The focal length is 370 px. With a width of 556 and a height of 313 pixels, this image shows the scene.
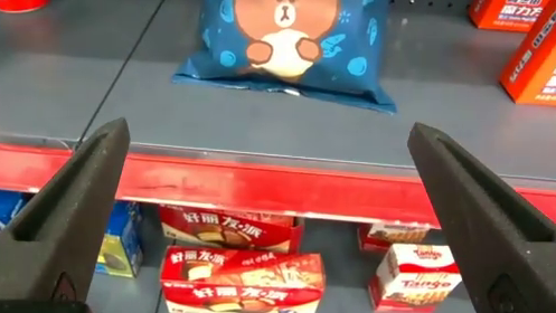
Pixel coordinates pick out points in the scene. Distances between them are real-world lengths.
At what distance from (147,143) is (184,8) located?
0.252 m

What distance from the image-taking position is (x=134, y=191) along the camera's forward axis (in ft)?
0.962

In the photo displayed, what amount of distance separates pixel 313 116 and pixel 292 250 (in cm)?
37.0

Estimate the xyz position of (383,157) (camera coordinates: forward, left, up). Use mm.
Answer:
(301, -83, 0)

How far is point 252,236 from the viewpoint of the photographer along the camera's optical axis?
0.621 metres

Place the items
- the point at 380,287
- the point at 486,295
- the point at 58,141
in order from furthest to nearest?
the point at 380,287 > the point at 58,141 > the point at 486,295

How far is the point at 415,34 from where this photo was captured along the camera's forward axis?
17.99 inches

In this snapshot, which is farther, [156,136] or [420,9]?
[420,9]

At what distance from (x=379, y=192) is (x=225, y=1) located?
7.94 inches

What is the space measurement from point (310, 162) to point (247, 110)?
0.261 ft

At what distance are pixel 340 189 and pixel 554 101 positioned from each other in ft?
0.773

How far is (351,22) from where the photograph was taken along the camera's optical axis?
0.982 feet

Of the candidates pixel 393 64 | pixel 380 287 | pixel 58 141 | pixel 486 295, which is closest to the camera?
pixel 486 295

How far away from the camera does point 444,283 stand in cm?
55.8

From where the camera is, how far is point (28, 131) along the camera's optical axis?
0.935 feet

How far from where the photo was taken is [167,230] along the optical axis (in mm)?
661

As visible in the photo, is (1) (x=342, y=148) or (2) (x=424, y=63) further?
(2) (x=424, y=63)

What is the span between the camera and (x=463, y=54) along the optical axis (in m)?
0.431

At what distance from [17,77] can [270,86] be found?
25.0 centimetres

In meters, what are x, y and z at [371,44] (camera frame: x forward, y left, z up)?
(0.315, -0.079, 0.096)

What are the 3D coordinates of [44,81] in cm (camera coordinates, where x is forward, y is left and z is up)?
(33.7, 23.0, 7.4)

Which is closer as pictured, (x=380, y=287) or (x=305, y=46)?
(x=305, y=46)

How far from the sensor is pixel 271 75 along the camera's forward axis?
326 millimetres
